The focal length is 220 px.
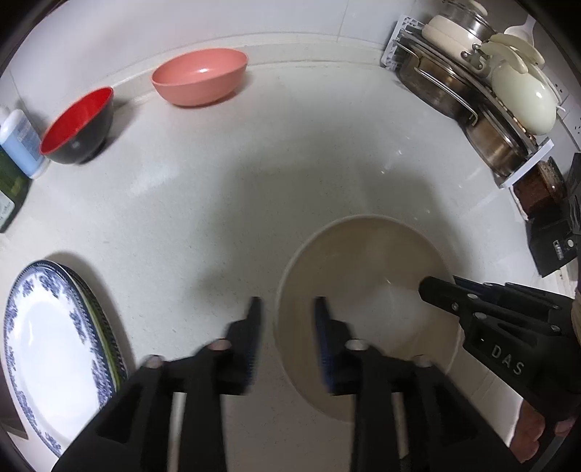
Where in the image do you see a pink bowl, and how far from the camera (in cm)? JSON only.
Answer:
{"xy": [199, 76], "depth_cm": 22.3}

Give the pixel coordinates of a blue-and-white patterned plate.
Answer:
[54,349]

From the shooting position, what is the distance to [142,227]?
0.522ft

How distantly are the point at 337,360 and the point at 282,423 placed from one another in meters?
0.097

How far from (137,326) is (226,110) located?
24.3 centimetres

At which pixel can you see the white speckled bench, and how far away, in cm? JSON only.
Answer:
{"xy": [224, 189], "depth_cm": 18.1}

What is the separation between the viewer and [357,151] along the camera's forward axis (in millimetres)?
219

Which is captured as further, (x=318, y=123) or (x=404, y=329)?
(x=318, y=123)

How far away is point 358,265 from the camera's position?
165 mm

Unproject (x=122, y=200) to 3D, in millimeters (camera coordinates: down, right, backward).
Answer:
(-43, -157, -165)

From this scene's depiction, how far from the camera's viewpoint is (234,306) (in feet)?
0.484

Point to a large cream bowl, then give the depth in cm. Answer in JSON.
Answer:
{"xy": [363, 313], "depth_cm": 15.6}

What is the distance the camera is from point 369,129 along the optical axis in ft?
0.786

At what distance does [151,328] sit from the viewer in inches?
5.21

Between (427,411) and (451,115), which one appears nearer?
(427,411)

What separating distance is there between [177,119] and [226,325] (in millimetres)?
234

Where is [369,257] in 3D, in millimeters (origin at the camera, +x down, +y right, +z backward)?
(9, 63, -165)

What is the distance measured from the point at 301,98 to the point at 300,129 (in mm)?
73

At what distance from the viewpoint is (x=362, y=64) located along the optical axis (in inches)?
13.44

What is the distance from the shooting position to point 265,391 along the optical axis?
12.8 cm

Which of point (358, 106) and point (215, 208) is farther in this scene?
point (358, 106)
